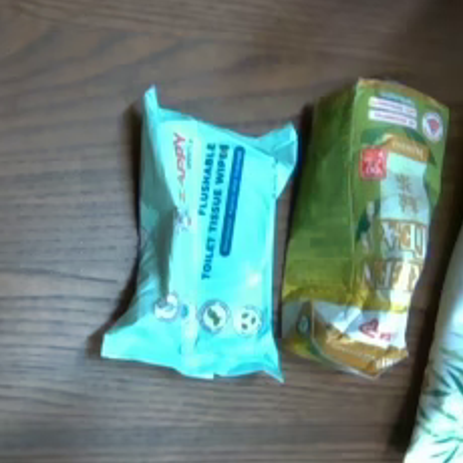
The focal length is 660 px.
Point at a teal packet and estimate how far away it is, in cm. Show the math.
Pixel: (196, 325)
Endpoints: (189, 376), (230, 132)
Span in the image = sqrt((230 - 189)**2 + (376 - 132)**2) = 247 px
Real span ~ 11.0 cm
Depth = focal length * real span / span in the image = 660 * 11.0 / 247 = 29.4 cm
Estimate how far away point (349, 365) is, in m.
0.296
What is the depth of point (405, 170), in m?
0.296
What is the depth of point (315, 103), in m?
0.346
